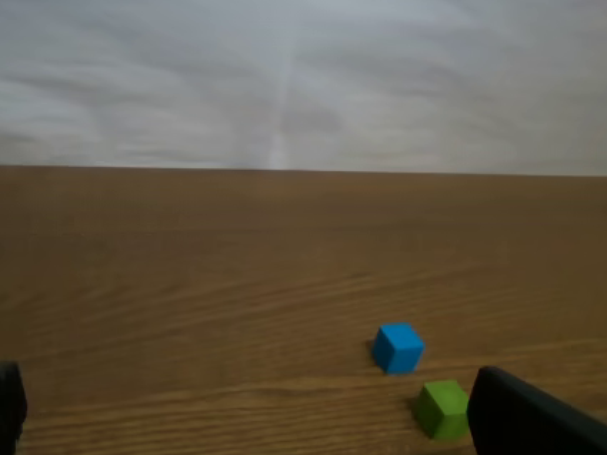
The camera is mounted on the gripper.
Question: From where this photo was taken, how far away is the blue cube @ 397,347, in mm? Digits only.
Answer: 349

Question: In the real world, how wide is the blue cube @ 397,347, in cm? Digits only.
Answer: 4.0

